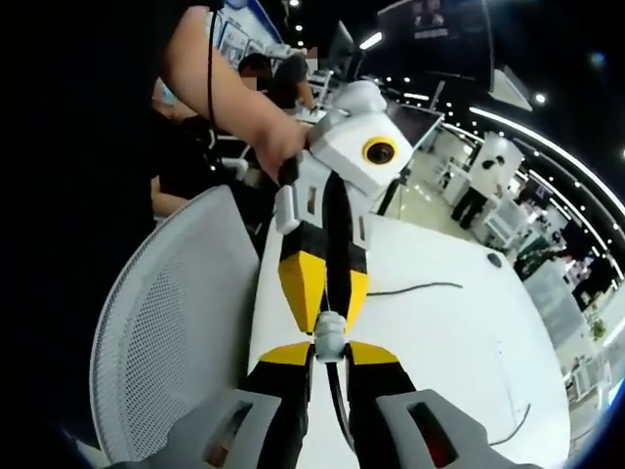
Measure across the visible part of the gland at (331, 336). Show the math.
Real size ≈ 1.9 cm
Edge pixels: (313, 336), (346, 336)
Size in the image = 346 − 313 = 33 px
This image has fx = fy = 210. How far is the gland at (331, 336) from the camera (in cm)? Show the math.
Depth = focal length × real size / size in the image = 210 × 1.9 / 33 = 12.1 cm
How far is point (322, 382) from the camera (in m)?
0.245
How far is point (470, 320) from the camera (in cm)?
40.3
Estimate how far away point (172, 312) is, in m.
0.178
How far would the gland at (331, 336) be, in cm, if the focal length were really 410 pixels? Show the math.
Depth = focal length × real size / size in the image = 410 × 1.9 / 33 = 23.6 cm
